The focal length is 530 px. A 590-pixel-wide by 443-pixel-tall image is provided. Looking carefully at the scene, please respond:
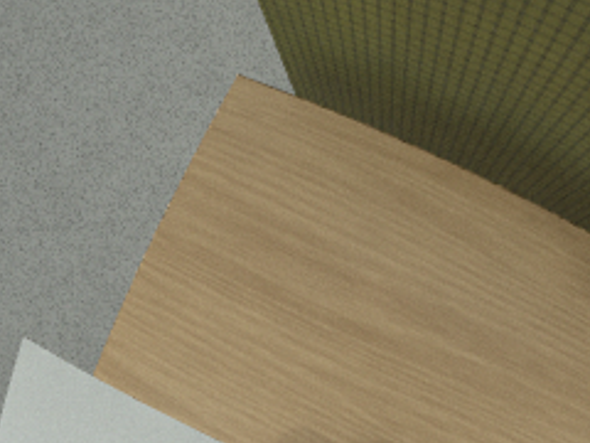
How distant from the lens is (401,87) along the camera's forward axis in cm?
42.4

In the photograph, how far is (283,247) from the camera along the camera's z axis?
0.367 meters

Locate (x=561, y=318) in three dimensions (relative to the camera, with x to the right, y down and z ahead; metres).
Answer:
(0.181, 0.062, 0.326)

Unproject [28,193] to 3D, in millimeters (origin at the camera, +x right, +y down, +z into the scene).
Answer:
(-628, -82, 1159)

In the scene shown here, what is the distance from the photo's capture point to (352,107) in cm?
52.4

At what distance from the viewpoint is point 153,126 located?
44.47 inches

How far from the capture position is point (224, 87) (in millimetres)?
1119

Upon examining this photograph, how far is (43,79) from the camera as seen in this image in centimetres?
121.4

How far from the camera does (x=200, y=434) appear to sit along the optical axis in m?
0.351

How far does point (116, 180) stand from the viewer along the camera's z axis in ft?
3.676

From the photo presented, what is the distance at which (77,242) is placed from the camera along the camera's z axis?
1.110m

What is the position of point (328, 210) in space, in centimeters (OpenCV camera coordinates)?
(2.3, -0.8, 36.7)
